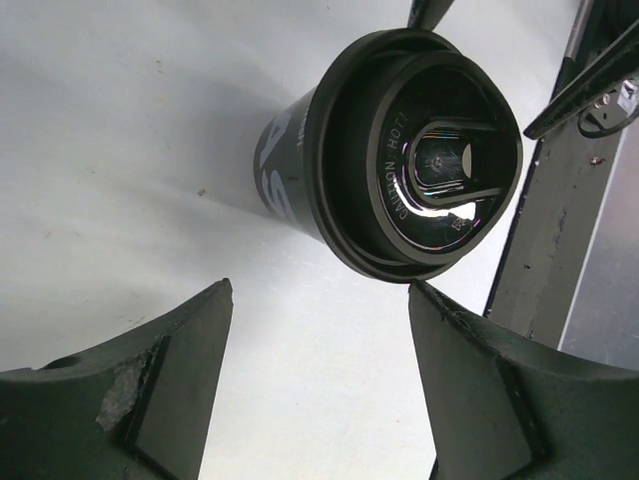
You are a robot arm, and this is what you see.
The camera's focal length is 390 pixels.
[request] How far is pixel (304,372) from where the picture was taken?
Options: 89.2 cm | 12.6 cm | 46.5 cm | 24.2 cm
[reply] 24.2 cm
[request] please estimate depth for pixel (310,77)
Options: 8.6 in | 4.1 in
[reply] 8.6 in
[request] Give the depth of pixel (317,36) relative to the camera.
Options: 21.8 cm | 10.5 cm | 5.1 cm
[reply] 21.8 cm
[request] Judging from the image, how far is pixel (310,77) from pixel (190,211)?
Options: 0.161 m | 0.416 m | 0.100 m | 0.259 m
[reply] 0.100 m
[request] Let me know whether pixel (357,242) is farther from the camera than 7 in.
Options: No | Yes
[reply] No
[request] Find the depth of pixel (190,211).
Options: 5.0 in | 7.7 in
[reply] 7.7 in
